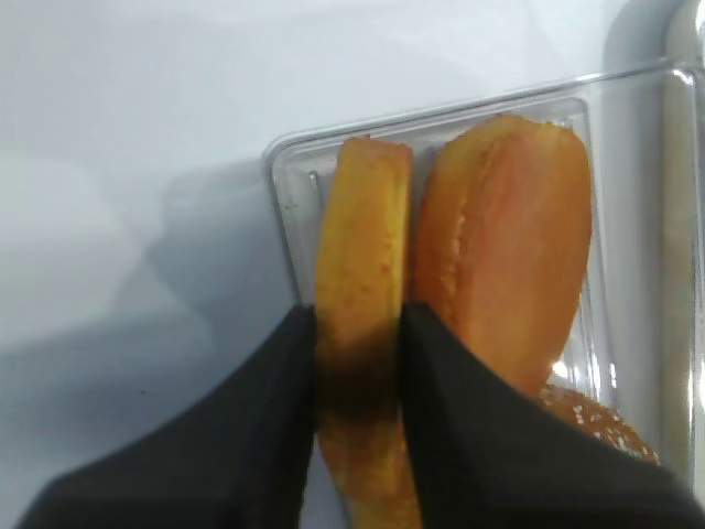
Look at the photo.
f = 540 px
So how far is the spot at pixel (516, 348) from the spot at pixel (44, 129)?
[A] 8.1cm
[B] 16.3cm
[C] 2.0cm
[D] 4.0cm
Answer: B
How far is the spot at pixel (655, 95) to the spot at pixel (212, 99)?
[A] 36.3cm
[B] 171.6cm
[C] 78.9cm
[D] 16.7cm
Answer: D
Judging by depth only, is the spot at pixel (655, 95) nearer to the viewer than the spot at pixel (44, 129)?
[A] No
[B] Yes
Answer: A
